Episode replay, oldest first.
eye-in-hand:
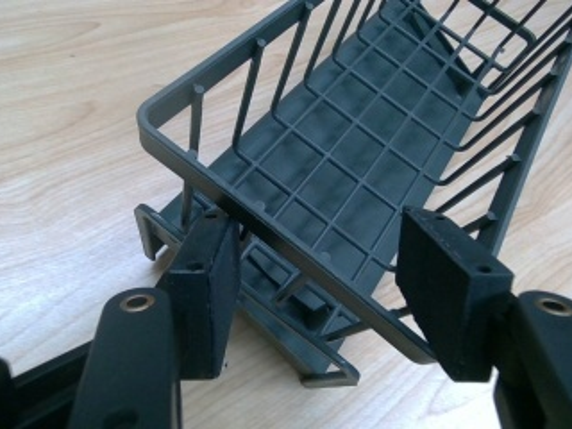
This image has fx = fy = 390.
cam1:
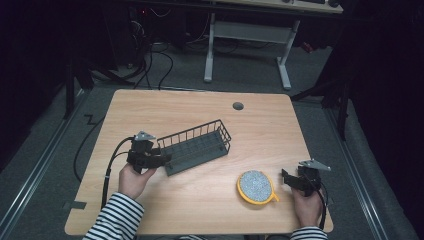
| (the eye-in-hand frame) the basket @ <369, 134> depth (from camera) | 22 centimeters |
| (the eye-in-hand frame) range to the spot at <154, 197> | 20 centimeters |
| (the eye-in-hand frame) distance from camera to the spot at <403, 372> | 19 centimeters |
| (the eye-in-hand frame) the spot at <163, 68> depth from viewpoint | 24 centimeters |
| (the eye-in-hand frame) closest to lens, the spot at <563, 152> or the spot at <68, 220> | the spot at <68, 220> |
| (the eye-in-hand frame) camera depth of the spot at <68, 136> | 20 centimeters |
